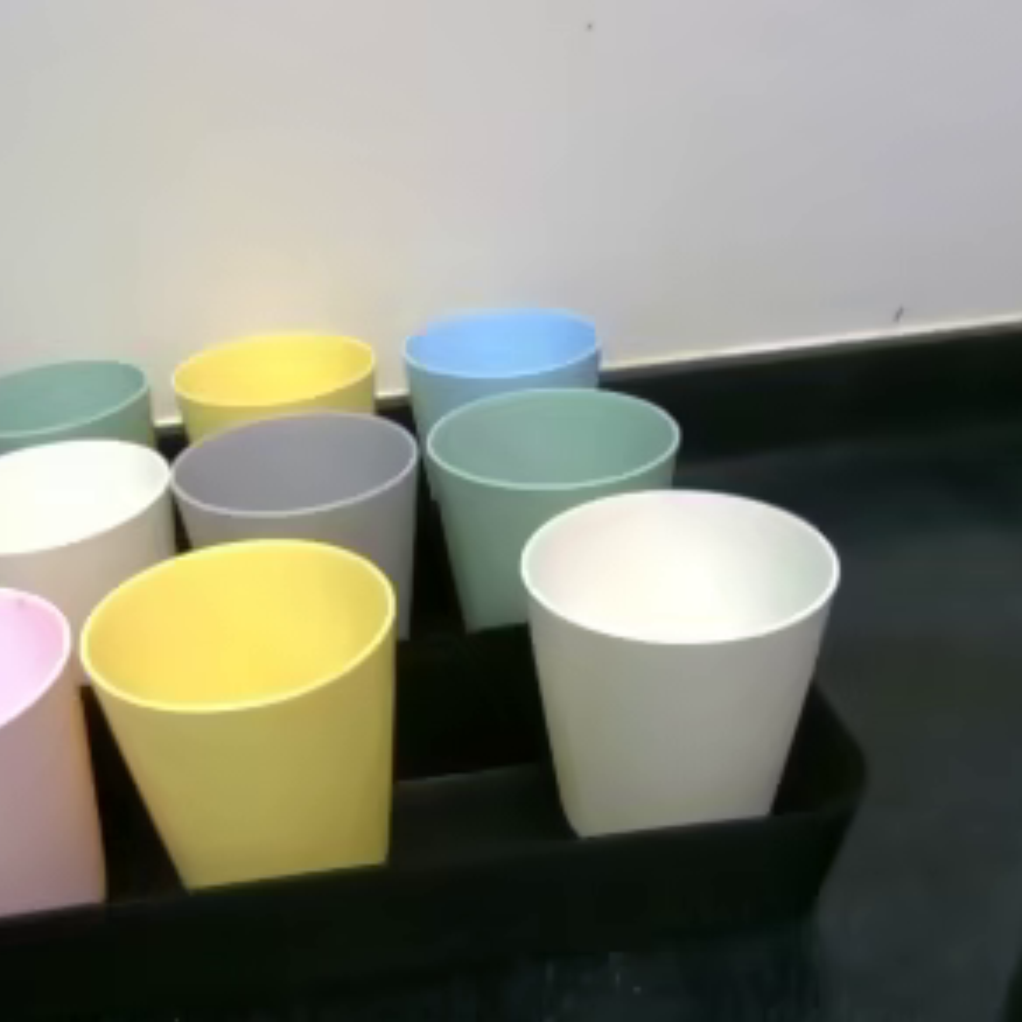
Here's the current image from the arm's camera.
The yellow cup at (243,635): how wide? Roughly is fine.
Close to 6 cm.
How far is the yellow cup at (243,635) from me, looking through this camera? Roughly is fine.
I'd say 30 cm.
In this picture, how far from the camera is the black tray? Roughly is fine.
It's 27 cm away.
